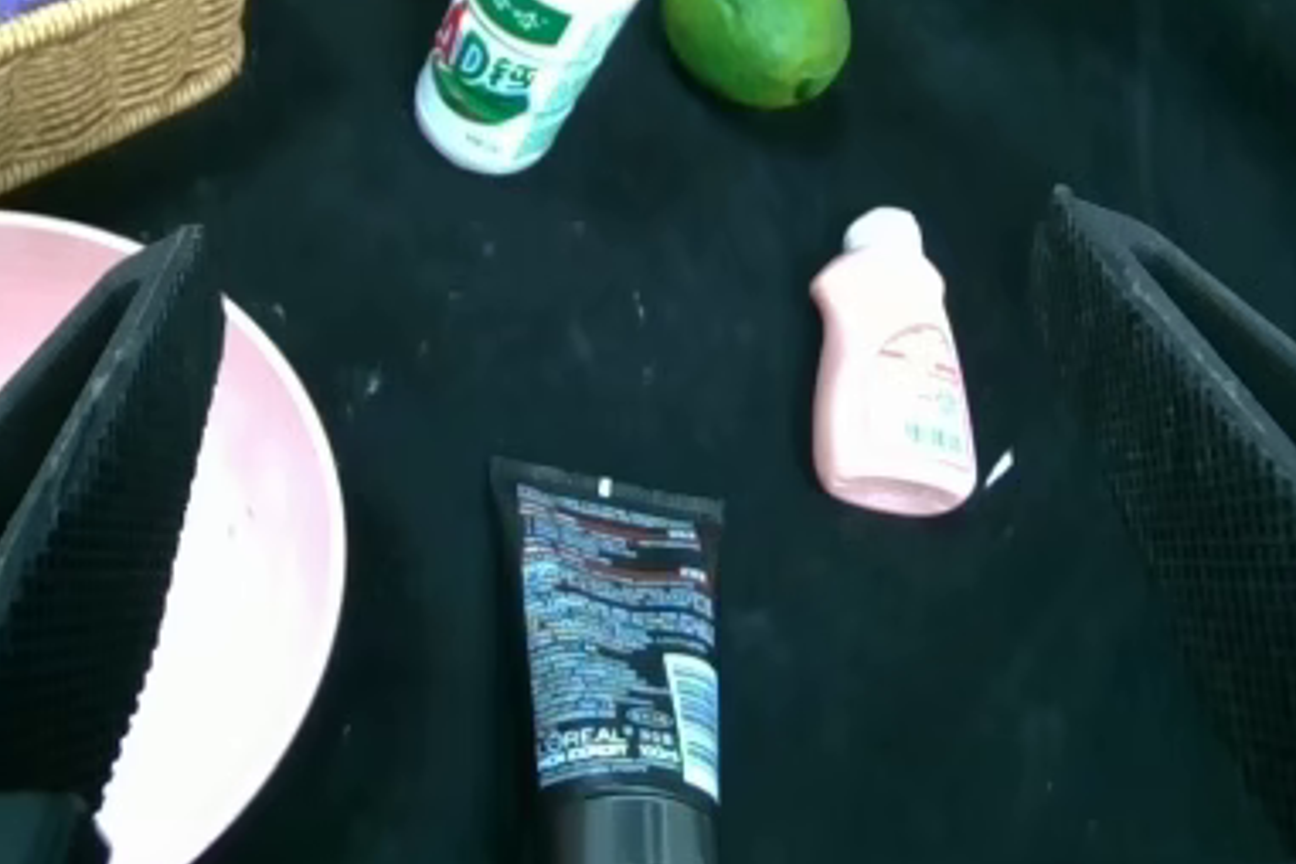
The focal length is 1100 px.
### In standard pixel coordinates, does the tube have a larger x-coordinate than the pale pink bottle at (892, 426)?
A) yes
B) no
B) no

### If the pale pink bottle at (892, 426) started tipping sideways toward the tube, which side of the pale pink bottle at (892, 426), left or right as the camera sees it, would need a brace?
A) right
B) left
B) left

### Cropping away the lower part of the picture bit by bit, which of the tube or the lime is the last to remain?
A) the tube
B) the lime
B) the lime

